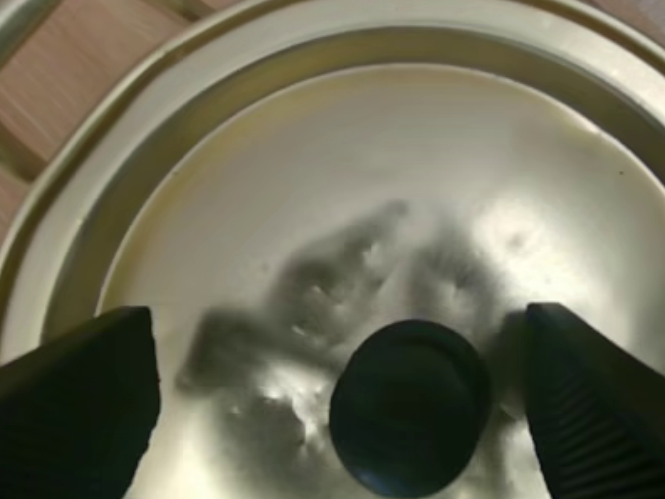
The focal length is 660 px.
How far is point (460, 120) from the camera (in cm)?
13.6
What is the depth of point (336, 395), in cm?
10.2
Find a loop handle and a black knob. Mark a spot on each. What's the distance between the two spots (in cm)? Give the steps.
Loop handle: at (2, 31), depth ≈ 12.1 cm
Black knob: at (412, 407), depth ≈ 10.0 cm
Difference across the image ≈ 9.8 cm
Depth difference = 12.1 − 10.0 = 2.1 cm
Distance = √(difference across the image² + depth difference²) = √(9.8² + 2.1²) = 10.0 cm
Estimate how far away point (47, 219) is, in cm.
12.9
